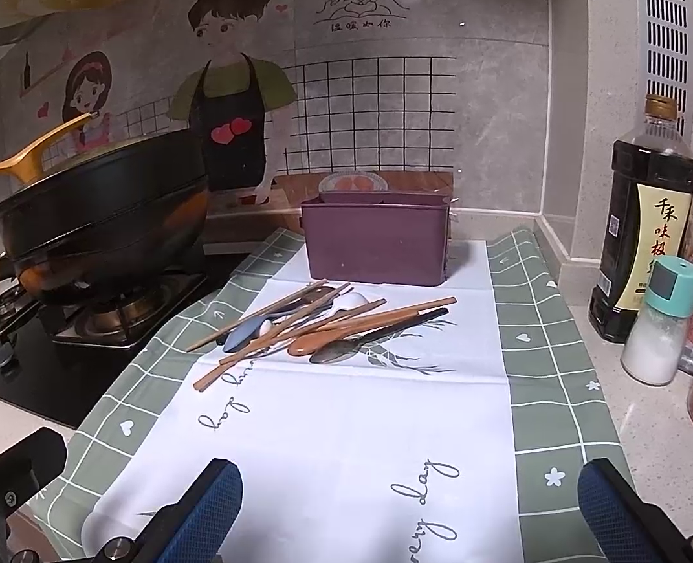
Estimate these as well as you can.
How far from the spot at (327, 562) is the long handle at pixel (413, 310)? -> 29.5 cm
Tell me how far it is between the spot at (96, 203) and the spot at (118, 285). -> 10.8 cm
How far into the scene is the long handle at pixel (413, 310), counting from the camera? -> 43.7 cm
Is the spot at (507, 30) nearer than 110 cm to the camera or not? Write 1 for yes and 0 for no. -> 1
